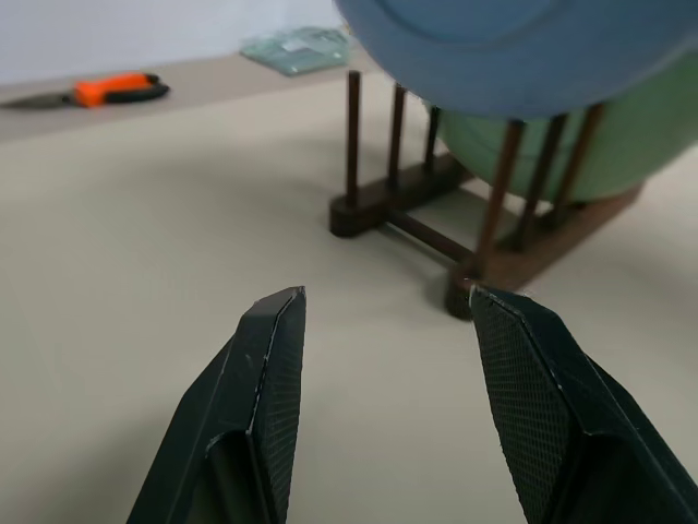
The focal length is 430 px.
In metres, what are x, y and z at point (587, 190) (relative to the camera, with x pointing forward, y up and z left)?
(0.254, 0.044, -0.142)

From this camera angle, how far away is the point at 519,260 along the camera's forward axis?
0.767 feet

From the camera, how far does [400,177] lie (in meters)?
0.298

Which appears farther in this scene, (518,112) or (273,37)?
(273,37)

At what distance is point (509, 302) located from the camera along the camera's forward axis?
0.084 m

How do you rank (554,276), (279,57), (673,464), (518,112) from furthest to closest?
(279,57), (554,276), (518,112), (673,464)

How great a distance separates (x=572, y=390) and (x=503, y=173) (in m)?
0.137

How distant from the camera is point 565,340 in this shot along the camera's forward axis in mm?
73

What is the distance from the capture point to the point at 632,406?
63 millimetres

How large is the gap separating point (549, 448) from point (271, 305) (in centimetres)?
5.3

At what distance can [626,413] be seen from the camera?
6.2 cm

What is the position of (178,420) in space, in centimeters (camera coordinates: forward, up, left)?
(6.3, -2.3, 2.5)

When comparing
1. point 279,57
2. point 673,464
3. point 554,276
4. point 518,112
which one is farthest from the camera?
point 279,57

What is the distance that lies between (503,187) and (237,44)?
0.590 m

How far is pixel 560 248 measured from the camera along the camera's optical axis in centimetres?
25.6

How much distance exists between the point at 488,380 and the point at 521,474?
23mm

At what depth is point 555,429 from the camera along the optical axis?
0.063 metres

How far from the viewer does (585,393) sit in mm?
63

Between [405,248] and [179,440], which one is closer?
[179,440]

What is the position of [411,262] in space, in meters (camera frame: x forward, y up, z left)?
(0.263, 0.001, -0.038)

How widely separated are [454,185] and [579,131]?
0.364 ft

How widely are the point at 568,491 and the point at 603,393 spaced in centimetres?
1.5

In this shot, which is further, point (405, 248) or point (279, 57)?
point (279, 57)
